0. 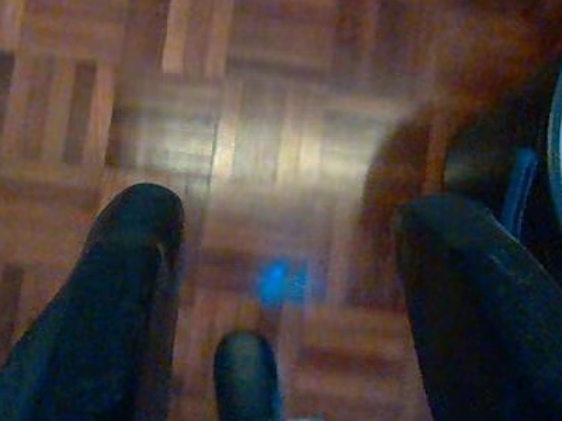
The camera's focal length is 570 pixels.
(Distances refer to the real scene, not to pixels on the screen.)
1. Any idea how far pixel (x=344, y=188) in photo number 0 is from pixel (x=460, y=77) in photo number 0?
About 185 millimeters.
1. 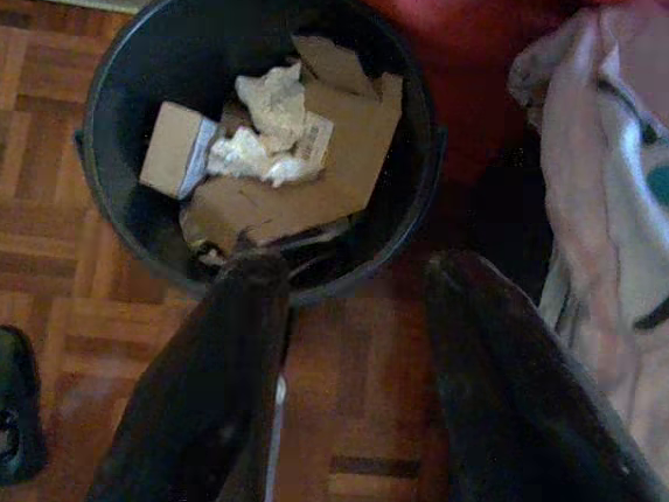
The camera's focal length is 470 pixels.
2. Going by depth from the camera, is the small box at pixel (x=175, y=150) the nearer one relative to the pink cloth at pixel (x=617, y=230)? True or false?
False.
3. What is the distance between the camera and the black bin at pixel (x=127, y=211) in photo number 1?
About 393 millimeters.
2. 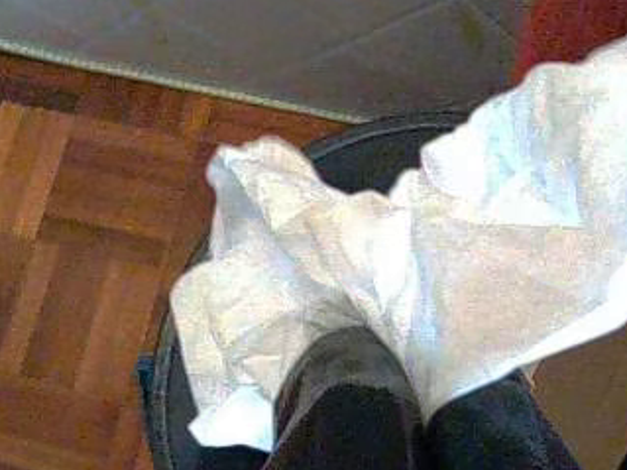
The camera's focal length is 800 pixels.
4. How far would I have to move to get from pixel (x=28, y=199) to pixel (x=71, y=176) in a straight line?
About 43 millimeters.
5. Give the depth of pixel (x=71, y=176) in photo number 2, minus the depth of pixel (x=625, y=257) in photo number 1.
425 millimeters.
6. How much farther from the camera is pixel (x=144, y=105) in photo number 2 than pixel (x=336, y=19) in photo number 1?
322 millimeters.
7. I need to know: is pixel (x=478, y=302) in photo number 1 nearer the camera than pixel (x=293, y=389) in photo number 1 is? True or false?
True.
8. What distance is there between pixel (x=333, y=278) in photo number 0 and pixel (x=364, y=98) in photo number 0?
About 207 millimeters.
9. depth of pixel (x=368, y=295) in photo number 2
About 86 millimeters.
